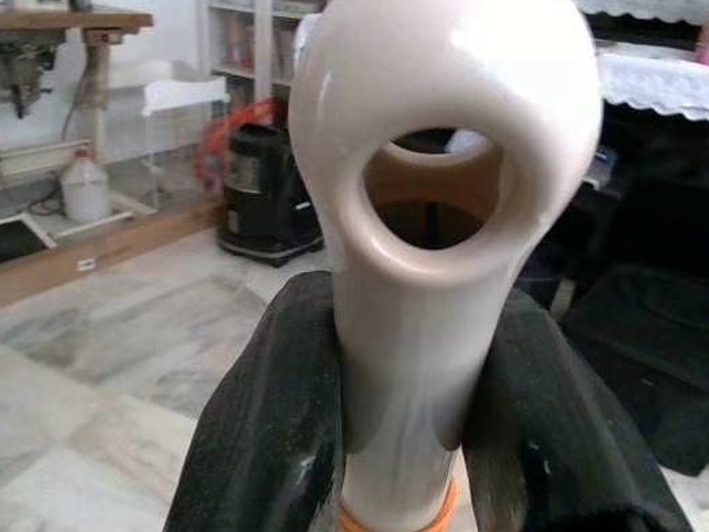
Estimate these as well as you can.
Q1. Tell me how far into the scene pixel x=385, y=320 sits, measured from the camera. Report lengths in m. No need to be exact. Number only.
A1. 0.07

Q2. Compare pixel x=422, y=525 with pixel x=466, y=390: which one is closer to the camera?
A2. pixel x=466, y=390

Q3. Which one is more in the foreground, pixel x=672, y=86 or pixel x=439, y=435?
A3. pixel x=439, y=435

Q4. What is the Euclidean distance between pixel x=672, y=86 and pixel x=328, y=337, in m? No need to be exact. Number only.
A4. 1.38

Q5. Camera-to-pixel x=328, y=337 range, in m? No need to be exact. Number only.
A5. 0.08

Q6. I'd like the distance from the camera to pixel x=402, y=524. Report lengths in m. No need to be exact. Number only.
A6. 0.10

